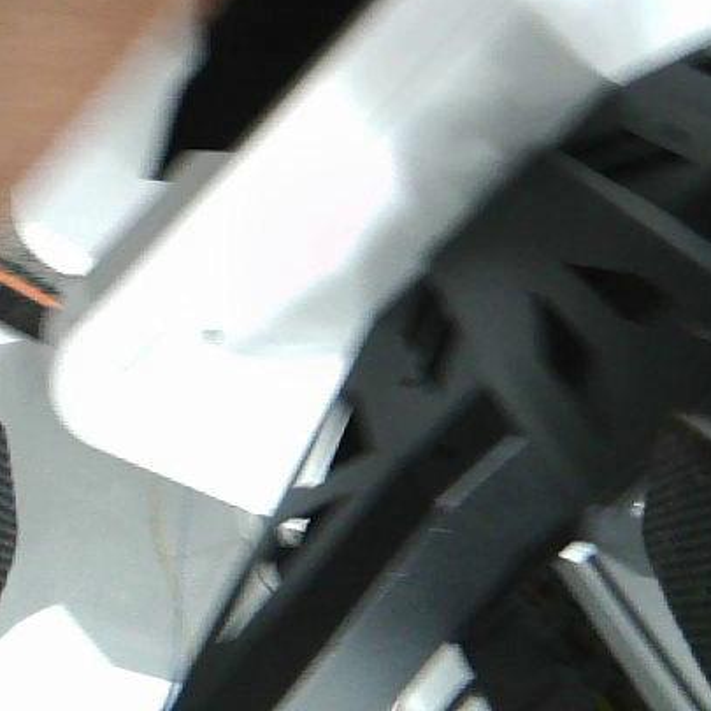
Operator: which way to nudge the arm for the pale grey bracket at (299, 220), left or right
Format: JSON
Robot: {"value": "left"}
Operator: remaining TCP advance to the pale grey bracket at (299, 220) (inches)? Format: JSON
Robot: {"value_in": 12.6}
